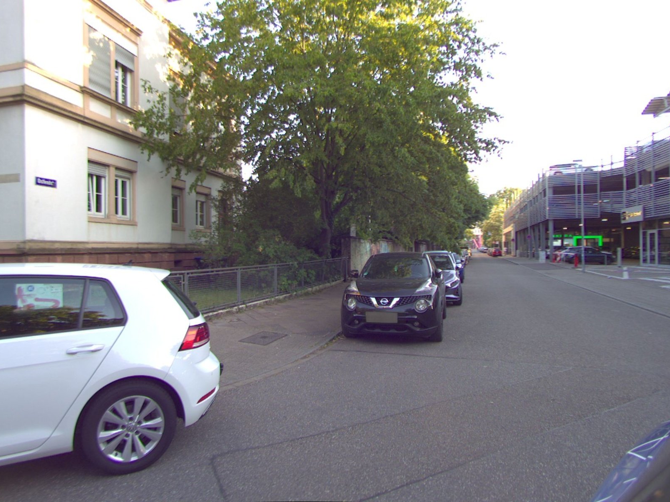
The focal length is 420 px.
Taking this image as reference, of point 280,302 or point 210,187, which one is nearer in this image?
point 280,302

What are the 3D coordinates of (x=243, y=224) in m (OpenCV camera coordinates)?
(-3.17, -0.86, 14.06)

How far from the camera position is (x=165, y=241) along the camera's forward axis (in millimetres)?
14559

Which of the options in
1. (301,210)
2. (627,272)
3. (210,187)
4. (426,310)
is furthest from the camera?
(627,272)

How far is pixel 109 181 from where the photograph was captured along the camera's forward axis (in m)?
14.8

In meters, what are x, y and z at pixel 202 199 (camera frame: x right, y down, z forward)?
(-6.05, -2.26, 18.50)

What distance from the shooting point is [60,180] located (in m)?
10.3

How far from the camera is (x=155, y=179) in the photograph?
45.8 ft

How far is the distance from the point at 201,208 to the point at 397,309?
14.5 metres

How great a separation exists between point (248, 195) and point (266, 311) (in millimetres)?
8379

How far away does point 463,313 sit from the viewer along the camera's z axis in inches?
406

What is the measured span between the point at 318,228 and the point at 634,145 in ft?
93.0

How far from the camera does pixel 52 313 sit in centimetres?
385

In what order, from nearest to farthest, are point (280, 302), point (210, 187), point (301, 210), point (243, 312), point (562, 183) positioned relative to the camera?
point (243, 312) → point (280, 302) → point (301, 210) → point (210, 187) → point (562, 183)

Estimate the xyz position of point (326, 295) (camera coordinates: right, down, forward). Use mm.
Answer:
(-286, 1405, 13481)

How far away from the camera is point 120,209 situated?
1273 centimetres

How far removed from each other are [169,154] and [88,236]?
3464 millimetres

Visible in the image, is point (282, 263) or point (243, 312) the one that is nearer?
point (243, 312)

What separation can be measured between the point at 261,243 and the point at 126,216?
4644mm

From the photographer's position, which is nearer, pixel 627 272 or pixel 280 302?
pixel 280 302

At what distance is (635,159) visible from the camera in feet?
103

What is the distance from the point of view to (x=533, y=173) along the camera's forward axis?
184 ft

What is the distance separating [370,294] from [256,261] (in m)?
6.32
